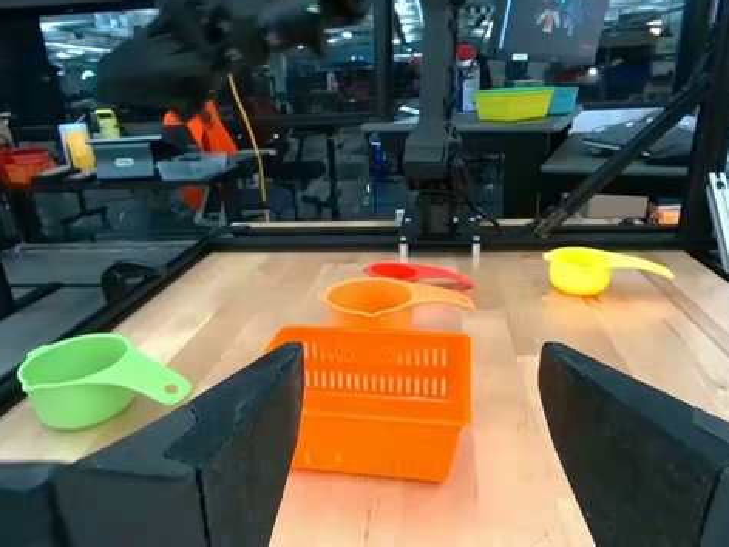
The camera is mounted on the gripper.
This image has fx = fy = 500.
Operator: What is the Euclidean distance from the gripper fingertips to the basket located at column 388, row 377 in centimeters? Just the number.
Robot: 30.2
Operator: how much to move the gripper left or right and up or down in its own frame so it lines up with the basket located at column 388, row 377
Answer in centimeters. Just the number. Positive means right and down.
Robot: +0.1, +16.2
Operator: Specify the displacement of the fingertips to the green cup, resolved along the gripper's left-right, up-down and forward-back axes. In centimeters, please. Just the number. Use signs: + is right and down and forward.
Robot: -23.3, +16.6, +22.4
